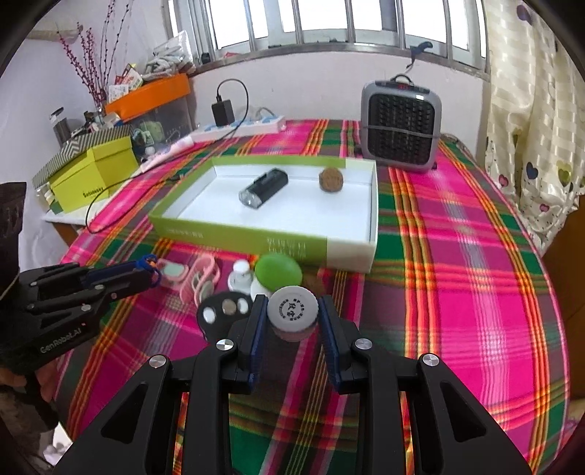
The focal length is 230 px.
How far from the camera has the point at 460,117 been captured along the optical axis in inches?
16.77

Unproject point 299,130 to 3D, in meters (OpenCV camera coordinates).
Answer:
(0.020, -0.258, 0.463)

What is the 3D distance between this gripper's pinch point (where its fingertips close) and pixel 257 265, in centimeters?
4.1

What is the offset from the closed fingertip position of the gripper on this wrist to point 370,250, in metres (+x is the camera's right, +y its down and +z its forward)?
(0.059, -0.032, 0.034)

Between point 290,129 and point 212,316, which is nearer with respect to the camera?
point 212,316

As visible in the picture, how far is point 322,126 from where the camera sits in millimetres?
480

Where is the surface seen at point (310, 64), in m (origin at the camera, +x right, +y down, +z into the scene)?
(0.052, -0.489, 0.465)

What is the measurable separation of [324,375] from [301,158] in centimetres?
24.8

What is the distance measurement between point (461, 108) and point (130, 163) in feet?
3.011

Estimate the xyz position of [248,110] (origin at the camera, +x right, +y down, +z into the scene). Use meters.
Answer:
(-0.132, -0.416, 0.601)

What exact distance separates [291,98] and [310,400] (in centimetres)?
67.5

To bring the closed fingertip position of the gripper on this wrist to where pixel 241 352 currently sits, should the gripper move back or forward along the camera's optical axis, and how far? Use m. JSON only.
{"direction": "back", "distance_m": 0.055}

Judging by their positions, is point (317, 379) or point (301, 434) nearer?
point (301, 434)

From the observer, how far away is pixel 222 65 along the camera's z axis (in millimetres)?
505

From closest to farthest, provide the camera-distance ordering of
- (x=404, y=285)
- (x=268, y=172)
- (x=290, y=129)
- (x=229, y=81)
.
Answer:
(x=404, y=285) < (x=268, y=172) < (x=290, y=129) < (x=229, y=81)

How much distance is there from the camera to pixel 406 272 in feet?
0.582

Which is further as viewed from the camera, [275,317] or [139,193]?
[139,193]

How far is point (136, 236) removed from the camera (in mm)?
262

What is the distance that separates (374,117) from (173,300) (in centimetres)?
32.7

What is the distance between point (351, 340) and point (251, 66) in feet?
2.318

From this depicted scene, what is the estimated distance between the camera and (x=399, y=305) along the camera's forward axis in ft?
0.518

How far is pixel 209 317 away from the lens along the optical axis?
14.5cm

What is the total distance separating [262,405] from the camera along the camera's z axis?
11.8 centimetres

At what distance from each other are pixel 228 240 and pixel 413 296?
6.71 inches

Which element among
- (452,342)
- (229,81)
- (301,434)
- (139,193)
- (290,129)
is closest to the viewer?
(301,434)

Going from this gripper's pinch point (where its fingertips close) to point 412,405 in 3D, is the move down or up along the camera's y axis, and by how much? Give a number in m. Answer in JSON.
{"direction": "down", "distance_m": 0.021}

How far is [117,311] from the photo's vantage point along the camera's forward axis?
0.177 metres
